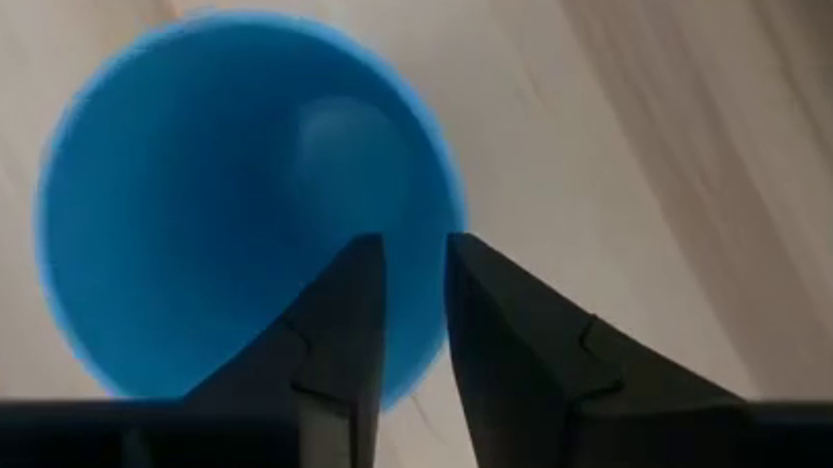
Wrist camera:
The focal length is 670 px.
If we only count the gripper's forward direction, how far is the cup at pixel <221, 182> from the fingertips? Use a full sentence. The cup at pixel <221, 182> lies ahead of the gripper tips, along the gripper axis, by 7.7 centimetres.
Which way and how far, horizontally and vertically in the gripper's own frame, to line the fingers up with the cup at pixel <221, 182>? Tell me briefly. Move 5.0 centimetres to the left and 2.0 centimetres down.
